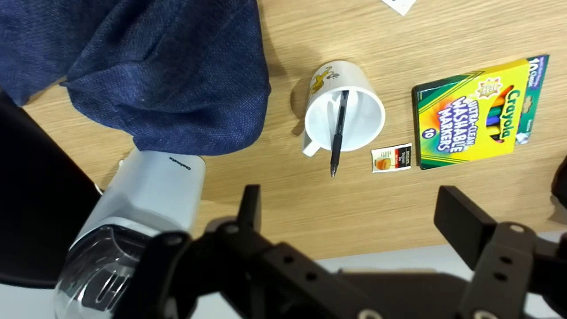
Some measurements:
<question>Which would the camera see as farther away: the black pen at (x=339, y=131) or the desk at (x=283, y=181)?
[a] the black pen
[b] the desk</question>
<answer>b</answer>
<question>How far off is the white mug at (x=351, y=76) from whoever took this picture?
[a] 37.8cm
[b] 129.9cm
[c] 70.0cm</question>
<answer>a</answer>
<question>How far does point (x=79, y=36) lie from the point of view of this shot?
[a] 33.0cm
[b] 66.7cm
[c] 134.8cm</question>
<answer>a</answer>
